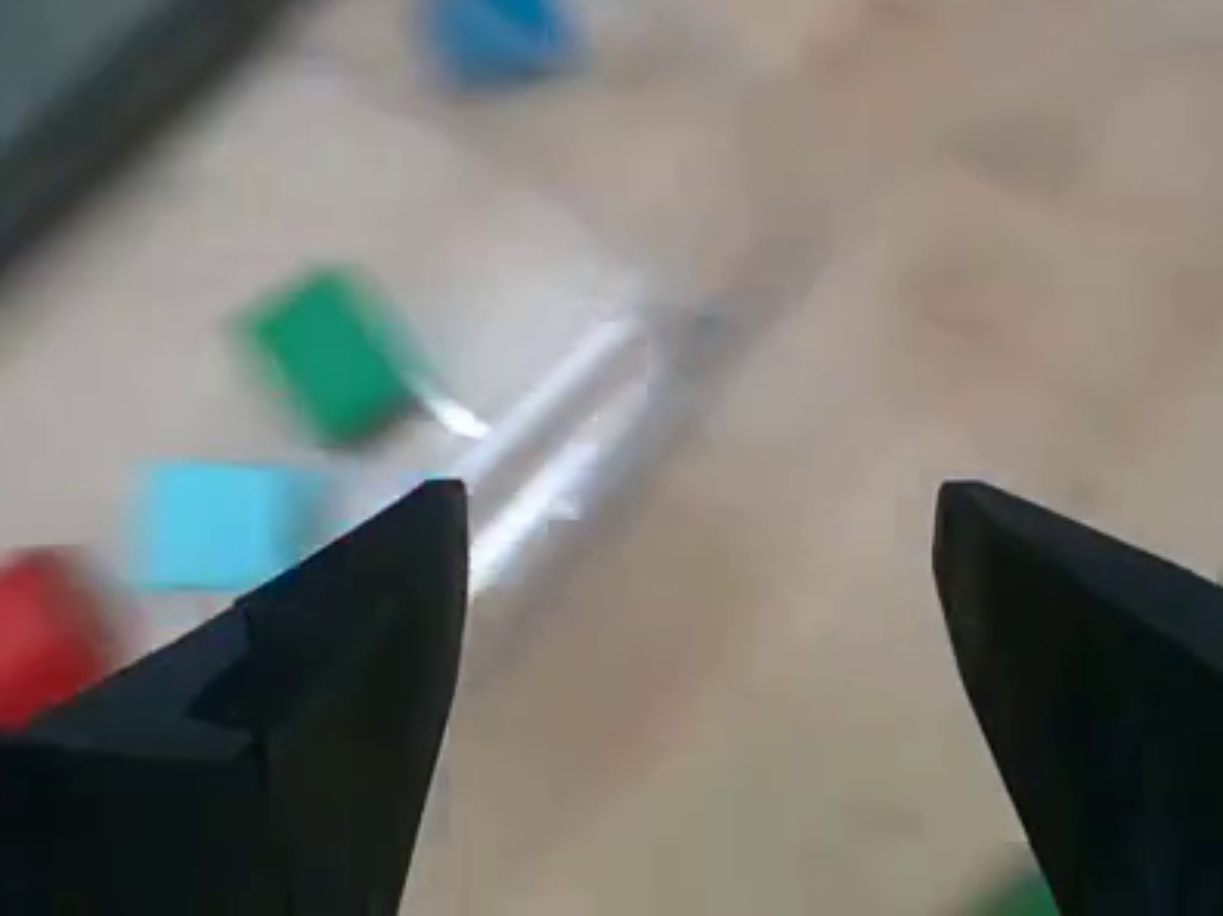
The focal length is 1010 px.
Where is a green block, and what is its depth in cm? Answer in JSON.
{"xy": [326, 338], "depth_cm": 24.2}
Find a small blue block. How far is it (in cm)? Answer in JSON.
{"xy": [230, 515], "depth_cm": 23.4}
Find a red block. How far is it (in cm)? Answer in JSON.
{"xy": [17, 642], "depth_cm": 22.9}
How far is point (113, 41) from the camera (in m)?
0.261
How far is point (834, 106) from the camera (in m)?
0.281
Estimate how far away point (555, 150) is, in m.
0.278
